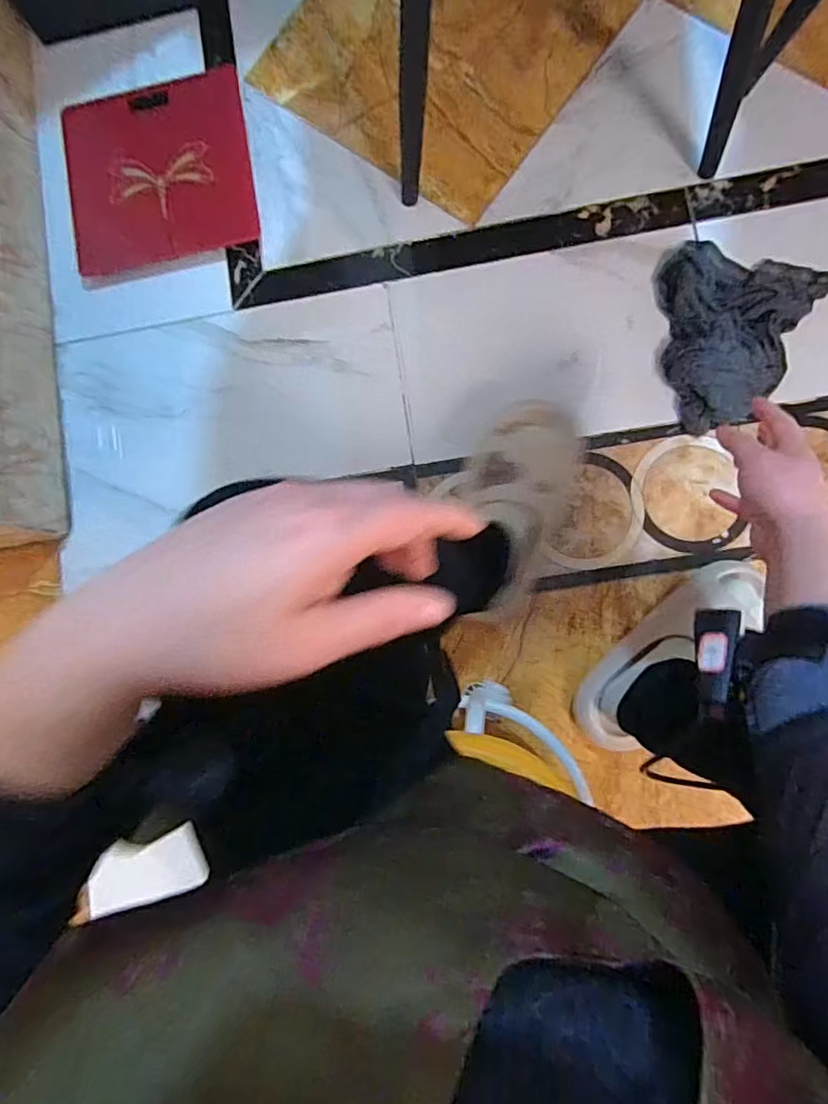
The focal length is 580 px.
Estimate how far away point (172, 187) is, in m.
0.784
